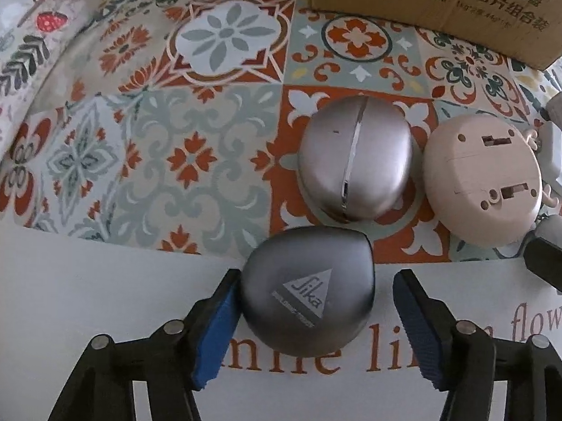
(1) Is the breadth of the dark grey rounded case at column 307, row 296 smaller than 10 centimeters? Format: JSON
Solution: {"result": true}
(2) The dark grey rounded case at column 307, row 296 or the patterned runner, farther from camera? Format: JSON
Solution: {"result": "patterned runner"}
